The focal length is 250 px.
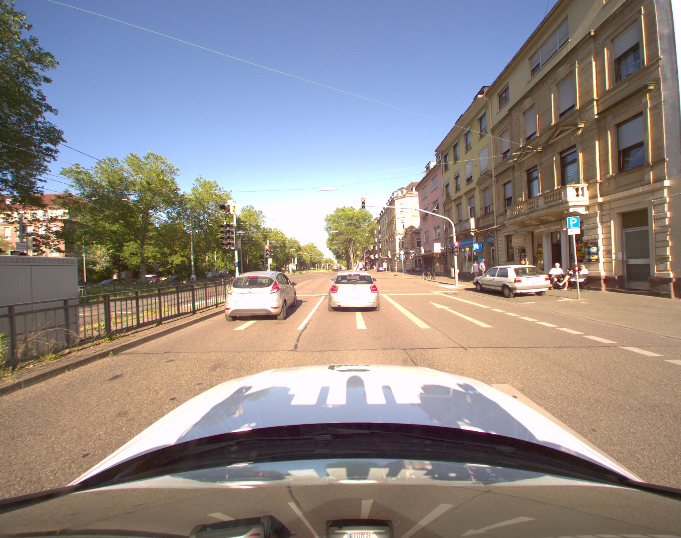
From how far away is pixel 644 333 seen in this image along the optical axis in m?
5.59

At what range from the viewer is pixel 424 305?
10137mm

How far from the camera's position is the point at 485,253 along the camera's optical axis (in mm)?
20974

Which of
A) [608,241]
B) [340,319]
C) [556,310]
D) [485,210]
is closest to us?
[340,319]

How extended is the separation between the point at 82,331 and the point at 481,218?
23600mm

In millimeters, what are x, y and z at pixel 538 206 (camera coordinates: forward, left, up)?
(13566, -10316, 3184)

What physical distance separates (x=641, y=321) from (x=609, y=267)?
20.2 feet

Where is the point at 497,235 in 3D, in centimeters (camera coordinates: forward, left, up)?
(1901, -1135, 233)

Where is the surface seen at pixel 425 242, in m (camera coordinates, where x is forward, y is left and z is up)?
(35.98, -11.27, 3.50)

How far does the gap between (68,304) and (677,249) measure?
16952mm

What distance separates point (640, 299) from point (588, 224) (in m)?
4.26

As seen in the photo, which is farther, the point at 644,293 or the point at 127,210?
the point at 127,210

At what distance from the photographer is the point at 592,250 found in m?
11.5

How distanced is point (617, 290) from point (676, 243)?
101 inches

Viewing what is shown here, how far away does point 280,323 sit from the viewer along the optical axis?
7125 mm

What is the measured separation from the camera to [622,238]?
10.7 meters

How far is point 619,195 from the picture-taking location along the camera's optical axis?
10.5 meters

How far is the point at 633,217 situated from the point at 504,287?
212 inches

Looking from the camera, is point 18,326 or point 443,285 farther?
point 443,285

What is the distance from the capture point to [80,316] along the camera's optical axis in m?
4.83

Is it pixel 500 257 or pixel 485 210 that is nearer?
pixel 500 257

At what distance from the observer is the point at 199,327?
661cm

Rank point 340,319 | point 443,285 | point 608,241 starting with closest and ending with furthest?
point 340,319, point 608,241, point 443,285
